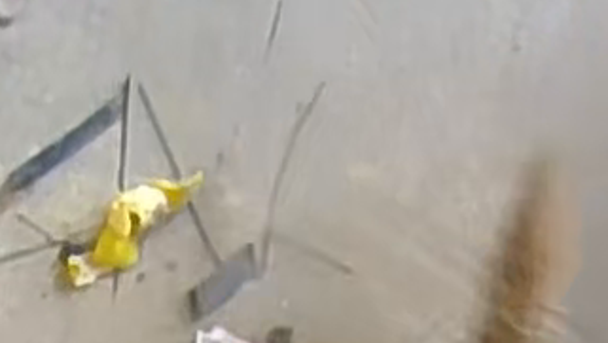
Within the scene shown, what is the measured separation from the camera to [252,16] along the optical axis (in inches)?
43.47

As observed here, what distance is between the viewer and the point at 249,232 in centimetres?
107.8

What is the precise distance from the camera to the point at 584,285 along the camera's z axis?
1140mm

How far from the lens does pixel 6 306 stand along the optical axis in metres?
1.034

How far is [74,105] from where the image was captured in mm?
1056

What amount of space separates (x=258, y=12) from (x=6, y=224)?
272mm

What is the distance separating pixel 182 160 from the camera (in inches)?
42.30

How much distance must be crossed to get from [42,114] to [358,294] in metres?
0.295

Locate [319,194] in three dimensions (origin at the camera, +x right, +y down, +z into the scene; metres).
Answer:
(0.012, 0.019, 1.098)

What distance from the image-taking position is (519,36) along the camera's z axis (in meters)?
1.150

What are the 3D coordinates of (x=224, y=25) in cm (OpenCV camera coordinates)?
(-6.6, -12.0, 109.6)

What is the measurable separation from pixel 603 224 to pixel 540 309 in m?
0.321

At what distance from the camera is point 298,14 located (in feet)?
3.656

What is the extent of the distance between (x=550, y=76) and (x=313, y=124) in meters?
0.206

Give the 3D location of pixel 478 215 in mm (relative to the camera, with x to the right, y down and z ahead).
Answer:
(142, 36, 1122)

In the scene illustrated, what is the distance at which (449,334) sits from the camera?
1.089 metres
